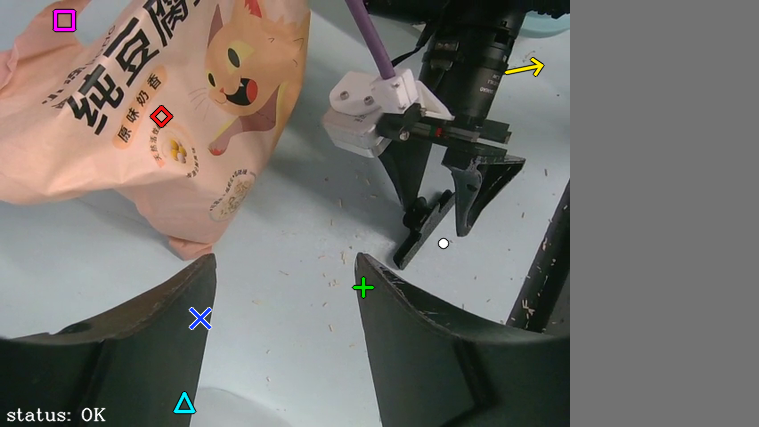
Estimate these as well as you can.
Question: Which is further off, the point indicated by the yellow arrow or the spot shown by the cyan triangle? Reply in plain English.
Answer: That would be the point indicated by the yellow arrow.

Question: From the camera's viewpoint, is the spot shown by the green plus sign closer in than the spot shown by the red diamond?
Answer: Yes.

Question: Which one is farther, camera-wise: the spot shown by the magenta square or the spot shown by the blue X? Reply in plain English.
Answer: The spot shown by the magenta square, I'd say.

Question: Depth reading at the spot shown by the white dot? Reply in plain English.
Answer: Roughly 372 mm from the viewpoint.

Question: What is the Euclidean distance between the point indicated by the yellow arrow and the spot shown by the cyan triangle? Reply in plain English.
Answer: I'd say 517 mm.

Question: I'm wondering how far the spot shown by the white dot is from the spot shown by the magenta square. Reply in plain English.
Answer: 381 mm

